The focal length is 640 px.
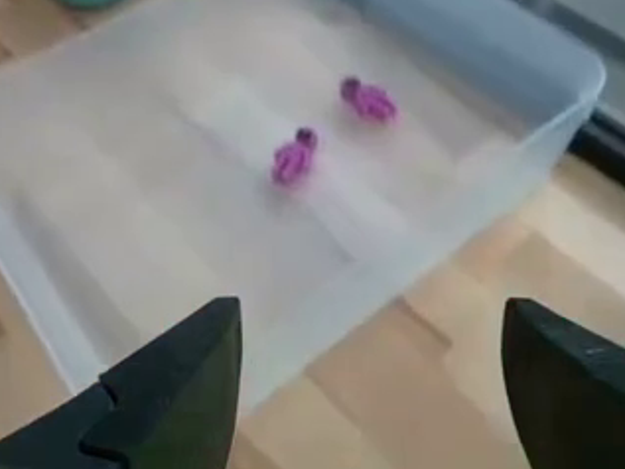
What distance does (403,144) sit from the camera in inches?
13.55

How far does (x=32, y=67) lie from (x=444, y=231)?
0.667 ft

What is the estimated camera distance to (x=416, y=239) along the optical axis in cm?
27.4

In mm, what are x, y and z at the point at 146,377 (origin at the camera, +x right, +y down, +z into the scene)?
(-19, 17, 75)

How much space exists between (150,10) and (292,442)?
21.7cm

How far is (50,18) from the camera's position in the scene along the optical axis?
42.0 cm

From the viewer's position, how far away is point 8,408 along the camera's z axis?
276 mm

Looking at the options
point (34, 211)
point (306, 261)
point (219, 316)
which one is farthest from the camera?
point (34, 211)

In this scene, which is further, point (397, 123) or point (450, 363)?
point (397, 123)

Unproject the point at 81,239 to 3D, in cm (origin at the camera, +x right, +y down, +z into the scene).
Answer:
(-11.5, 0.2, 32.2)

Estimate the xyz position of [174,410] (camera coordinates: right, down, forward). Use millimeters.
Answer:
(-15, 19, 70)

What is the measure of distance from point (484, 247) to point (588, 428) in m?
0.233

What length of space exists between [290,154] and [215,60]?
0.100 meters

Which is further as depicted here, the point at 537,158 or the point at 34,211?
the point at 34,211

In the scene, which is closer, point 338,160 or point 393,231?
point 393,231

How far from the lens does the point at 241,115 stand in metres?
0.363

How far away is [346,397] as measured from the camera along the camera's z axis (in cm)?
27.1

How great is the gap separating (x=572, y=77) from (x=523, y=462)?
6.81 inches

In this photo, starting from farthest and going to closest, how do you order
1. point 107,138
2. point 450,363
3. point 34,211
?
point 107,138
point 34,211
point 450,363

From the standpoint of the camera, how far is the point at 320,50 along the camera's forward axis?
388mm

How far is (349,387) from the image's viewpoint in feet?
0.897

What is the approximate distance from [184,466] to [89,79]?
0.354m

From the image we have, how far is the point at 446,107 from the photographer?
35.6 centimetres
